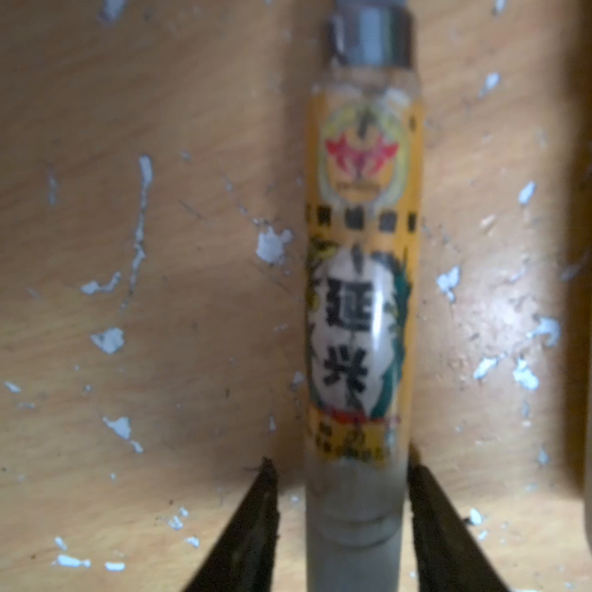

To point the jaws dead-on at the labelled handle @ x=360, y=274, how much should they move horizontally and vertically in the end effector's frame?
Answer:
4 mm right; 62 mm up.
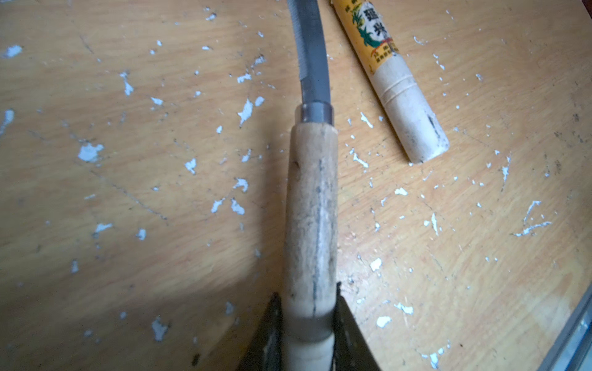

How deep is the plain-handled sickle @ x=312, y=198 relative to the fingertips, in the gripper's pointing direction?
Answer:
11 mm.
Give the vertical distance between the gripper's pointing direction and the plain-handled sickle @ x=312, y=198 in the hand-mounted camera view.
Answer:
46 mm up.
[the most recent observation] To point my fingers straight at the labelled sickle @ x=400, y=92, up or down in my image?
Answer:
Up.
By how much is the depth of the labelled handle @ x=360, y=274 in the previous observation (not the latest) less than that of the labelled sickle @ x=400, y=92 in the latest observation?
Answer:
70 mm.
